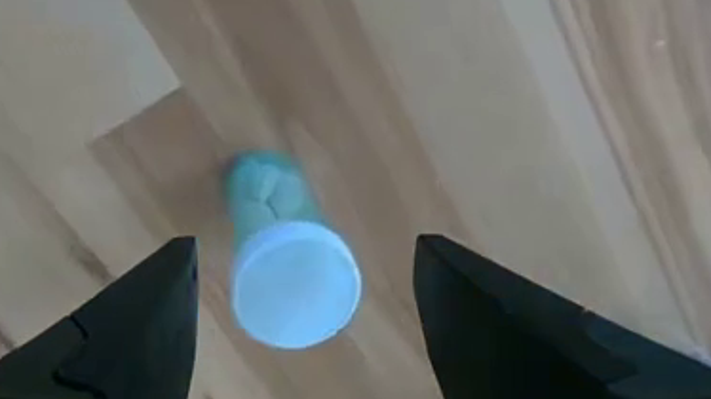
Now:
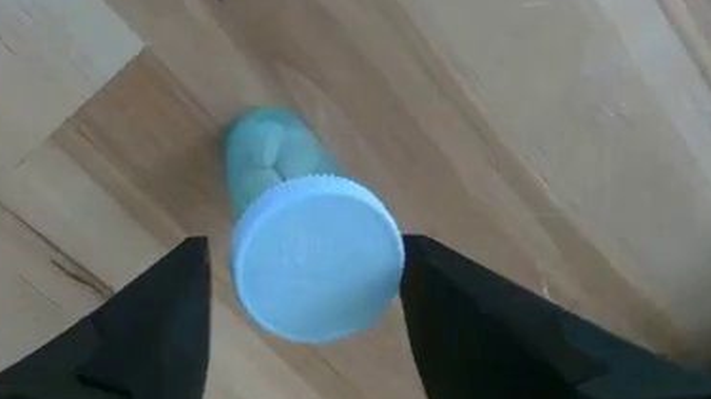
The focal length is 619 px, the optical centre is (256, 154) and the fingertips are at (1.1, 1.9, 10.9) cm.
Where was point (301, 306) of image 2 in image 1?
[277, 321]
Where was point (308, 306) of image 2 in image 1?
[283, 321]
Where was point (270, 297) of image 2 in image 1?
[256, 311]
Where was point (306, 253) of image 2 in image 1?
[293, 280]
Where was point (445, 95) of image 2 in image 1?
[417, 165]
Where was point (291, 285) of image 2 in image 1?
[272, 304]
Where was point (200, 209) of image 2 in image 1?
[199, 223]
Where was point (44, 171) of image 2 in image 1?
[77, 171]
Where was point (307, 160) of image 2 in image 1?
[296, 201]
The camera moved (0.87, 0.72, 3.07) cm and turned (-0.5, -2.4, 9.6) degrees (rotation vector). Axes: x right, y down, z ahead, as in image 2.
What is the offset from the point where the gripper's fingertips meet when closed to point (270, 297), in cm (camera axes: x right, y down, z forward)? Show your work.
Match in image 1: (256, 311)
Lens distortion: small
With the camera's turn undone = (256, 311) rotated by (0.5, 2.4, -9.6) degrees = (308, 301)
Parallax in x = 308 - 270 = 38 px
Pixels from centre = 308 - 256 = 52 px
Depth = (focal length * move right - pixels from centre * move ahead) / parallax = (619 * 0.87 - 52 * 3.07) / 38 = (538.53 - 159.64) / 38 = 378.89 / 38 = 10.0 cm
Right of the camera = (x - centre x) * depth / focal length = (270 - 256) * 10.0 / 619 = 0.2 cm
Down from the camera = (y - centre y) * depth / focal length = (297 - 154) * 10.0 / 619 = 2.3 cm
Offset = (right, down, depth) - fingertips = (0.2, 2.3, 10.0) - (1.1, 1.9, 10.9) = (-0.9, 0.4, -0.9) cm
Is that point where the fingertips would close? yes
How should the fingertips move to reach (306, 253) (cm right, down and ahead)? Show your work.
Match in image 1: (293, 280)
Lens distortion: small
With the camera's turn undone = (293, 280) rotated by (0.5, 2.4, -9.6) degrees = (339, 265)
Parallax in x = 339 - 306 = 33 px
Pixels from centre = 339 - 256 = 83 px
Depth = (focal length * move right - pixels from centre * move ahead) / parallax = (619 * 0.87 - 83 * 3.07) / 33 = (538.53 - 254.81) / 33 = 283.72 / 33 = 8.6 cm
Right of the camera = (x - centre x) * depth / focal length = (306 - 256) * 8.6 / 619 = 0.7 cm
Down from the camera = (y - centre y) * depth / focal length = (253 - 154) * 8.6 / 619 = 1.4 cm
Offset = (right, down, depth) - fingertips = (0.7, 1.4, 8.6) - (1.1, 1.9, 10.9) = (-0.4, -0.5, -2.3) cm
Is that point where the fingertips would close? maybe
